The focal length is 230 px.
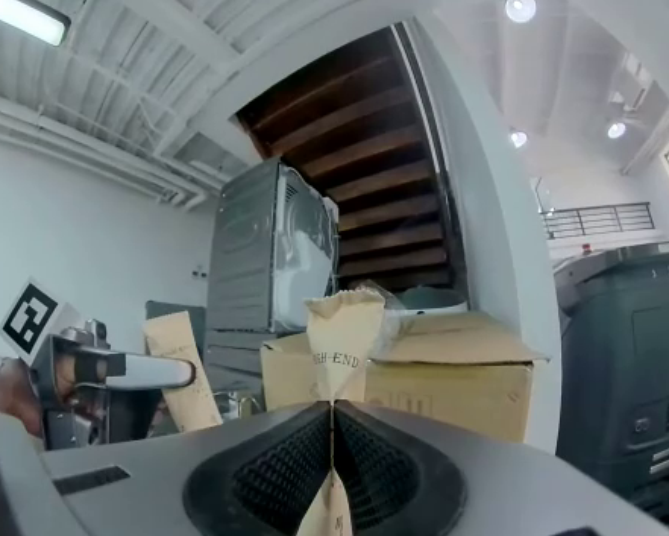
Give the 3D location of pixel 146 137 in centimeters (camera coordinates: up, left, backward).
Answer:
(125.7, 177.4, -168.1)

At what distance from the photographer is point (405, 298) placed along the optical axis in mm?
1285

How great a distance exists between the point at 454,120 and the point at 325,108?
957 millimetres

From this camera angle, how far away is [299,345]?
1.721 feet

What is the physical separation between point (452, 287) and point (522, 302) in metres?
1.759

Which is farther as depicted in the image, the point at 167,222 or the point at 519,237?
the point at 167,222

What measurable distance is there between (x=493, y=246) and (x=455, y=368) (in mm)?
574

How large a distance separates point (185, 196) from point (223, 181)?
0.491 metres

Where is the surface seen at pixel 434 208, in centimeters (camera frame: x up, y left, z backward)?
(48.1, -79.6, -172.4)

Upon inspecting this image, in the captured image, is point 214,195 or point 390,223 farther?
point 214,195

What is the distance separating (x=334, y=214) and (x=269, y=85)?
964 millimetres

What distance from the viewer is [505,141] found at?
1.715 ft

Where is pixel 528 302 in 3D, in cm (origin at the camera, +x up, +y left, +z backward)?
(-7.4, -44.4, -42.4)

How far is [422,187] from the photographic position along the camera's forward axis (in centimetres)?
170.1

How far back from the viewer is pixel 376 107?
1.361 m

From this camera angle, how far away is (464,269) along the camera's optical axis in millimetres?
2001

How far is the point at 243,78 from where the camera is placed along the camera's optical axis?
118.3 centimetres

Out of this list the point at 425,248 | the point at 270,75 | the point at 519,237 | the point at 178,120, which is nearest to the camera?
the point at 519,237

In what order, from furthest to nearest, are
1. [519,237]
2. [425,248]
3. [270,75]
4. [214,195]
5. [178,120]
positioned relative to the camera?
1. [214,195]
2. [425,248]
3. [178,120]
4. [270,75]
5. [519,237]

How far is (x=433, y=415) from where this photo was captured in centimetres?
27.8

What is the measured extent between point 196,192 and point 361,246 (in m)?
1.770

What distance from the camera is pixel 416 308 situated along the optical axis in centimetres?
122.3

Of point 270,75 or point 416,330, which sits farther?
point 270,75
